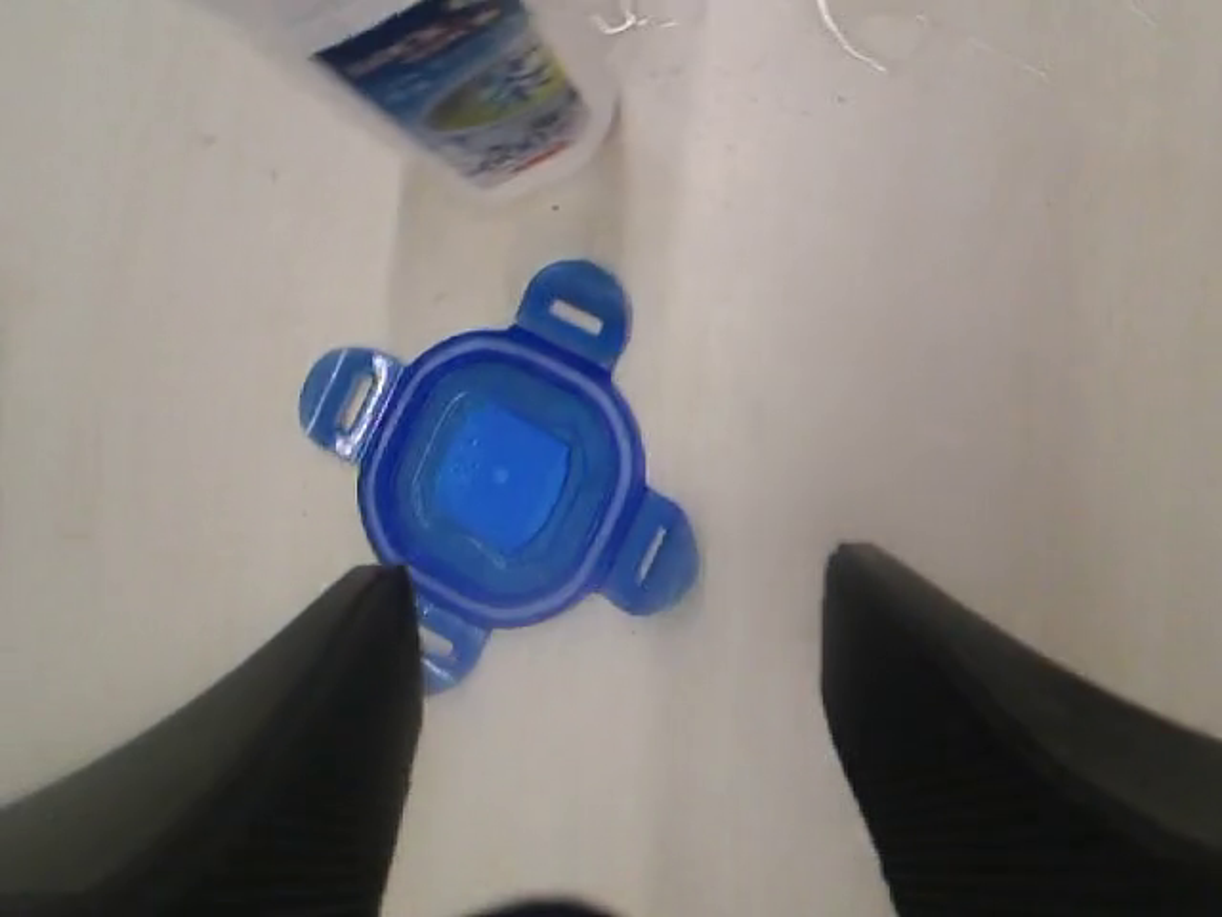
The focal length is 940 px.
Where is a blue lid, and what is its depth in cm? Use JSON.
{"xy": [499, 453], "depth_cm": 27.9}
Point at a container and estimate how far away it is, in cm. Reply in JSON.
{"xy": [499, 86], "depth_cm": 21.3}
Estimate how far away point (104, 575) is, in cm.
31.1
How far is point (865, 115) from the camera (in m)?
0.27
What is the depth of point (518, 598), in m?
0.28
